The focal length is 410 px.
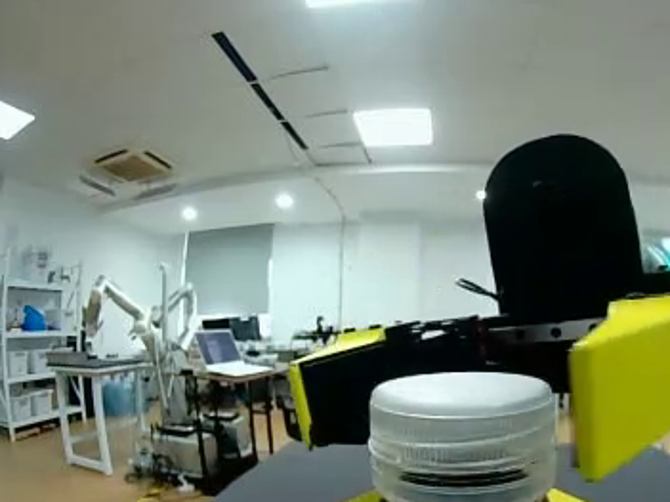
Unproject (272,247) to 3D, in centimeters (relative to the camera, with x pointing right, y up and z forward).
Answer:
(-61.1, 5.1, 389.5)

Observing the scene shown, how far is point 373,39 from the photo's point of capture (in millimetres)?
1692

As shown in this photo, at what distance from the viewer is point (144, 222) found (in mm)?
3791

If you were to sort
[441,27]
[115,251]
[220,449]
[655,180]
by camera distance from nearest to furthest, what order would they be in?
[441,27] → [220,449] → [655,180] → [115,251]

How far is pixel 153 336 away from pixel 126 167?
1431mm

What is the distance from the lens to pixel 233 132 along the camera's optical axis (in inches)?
99.32

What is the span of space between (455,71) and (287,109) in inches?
38.02

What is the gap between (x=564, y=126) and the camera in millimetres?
2164

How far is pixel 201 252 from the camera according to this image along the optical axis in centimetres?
407.7

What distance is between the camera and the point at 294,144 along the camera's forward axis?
2.70m

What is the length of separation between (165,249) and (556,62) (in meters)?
4.00

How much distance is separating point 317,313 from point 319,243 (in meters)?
0.65

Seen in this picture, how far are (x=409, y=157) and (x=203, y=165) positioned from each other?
153.3 cm

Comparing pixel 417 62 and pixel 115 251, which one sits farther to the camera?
pixel 115 251

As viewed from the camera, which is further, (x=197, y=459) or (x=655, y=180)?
(x=655, y=180)

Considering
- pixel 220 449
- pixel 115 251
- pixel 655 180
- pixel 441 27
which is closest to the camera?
pixel 441 27

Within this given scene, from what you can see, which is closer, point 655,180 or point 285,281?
point 655,180

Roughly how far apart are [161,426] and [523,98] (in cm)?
268.3

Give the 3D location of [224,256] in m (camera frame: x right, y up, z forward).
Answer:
(-1.124, -0.020, 3.999)

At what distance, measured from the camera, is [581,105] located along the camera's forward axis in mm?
1904

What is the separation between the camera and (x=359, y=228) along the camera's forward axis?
147.21 inches

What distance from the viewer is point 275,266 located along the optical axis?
384.1cm

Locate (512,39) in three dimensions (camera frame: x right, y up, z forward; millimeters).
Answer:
(707, 1012, 1548)
